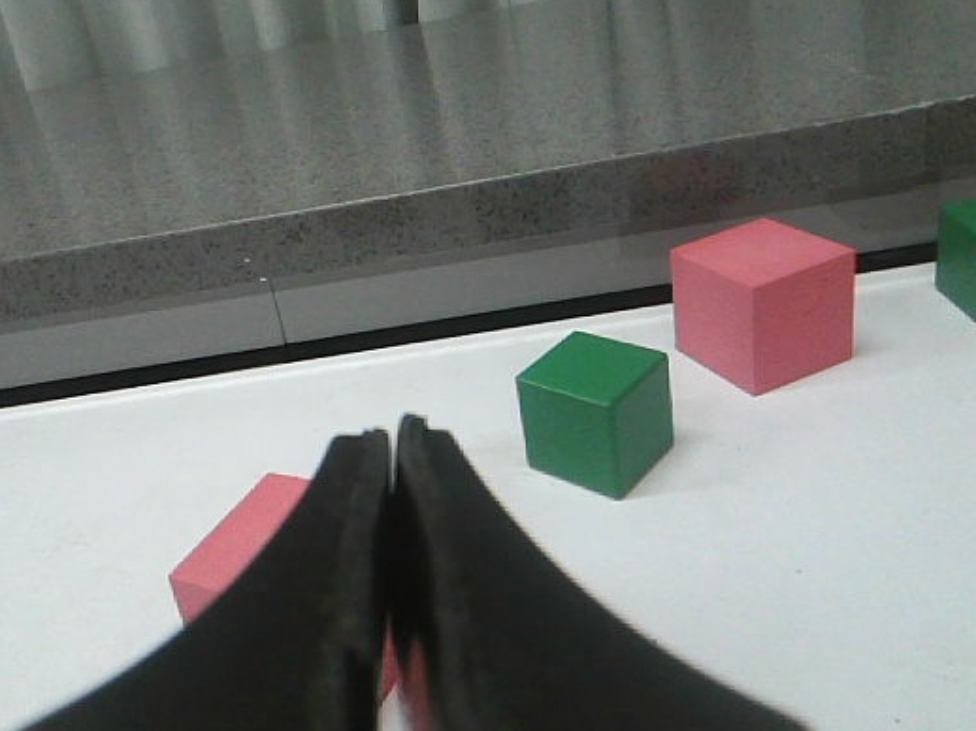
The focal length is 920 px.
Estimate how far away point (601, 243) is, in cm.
54.1
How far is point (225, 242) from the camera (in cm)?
53.8
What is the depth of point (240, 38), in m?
1.178
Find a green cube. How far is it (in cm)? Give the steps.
Position in the image: (596, 406)
Endpoints: (518, 395), (672, 433)
Size in pixels = sqrt((672 - 518)**2 + (433 - 395)**2) = 159 px
True size ~ 7.3 cm
Distance = focal length * true size / size in pixels = 920 * 7.3 / 159 = 42.2 cm
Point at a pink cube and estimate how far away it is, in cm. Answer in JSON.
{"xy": [762, 287], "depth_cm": 43.1}
